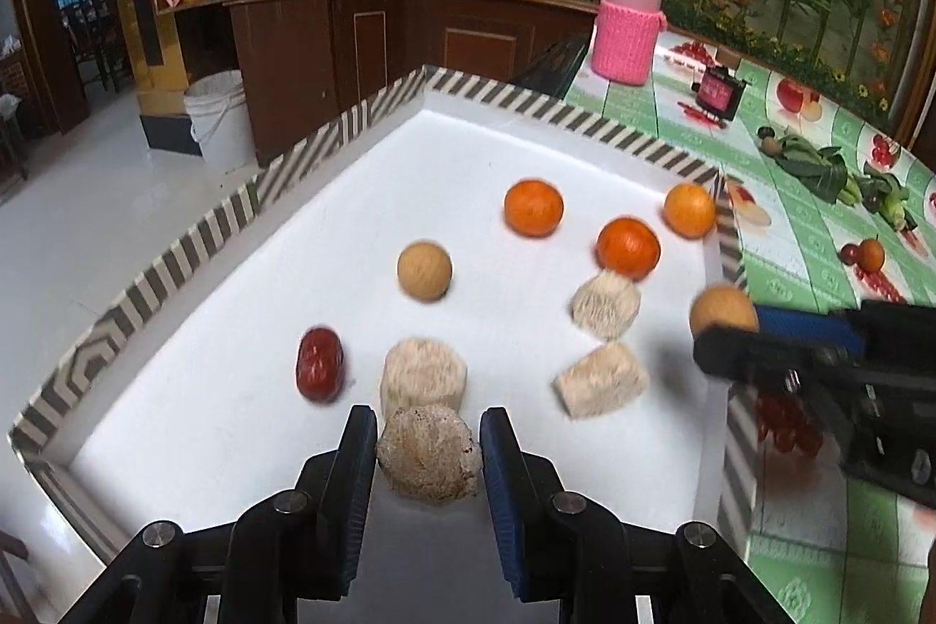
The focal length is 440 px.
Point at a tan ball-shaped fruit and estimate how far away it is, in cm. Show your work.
Location: (423, 270)
Opposite edges: (415, 299), (434, 241)
Size in pixels = √((434 − 415)² + (299 − 241)²) = 61 px
Real size ≈ 2.5 cm
Distance from the camera = focal length × real size / size in pixels = 440 × 2.5 / 61 = 18.0 cm
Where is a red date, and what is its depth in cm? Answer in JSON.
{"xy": [319, 365], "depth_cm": 14.4}
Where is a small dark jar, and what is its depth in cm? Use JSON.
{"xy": [721, 93], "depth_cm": 39.7}
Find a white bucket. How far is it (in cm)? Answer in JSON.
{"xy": [218, 118], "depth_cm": 147.8}
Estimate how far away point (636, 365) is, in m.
0.143
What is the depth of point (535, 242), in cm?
21.9
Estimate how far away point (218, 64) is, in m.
1.559
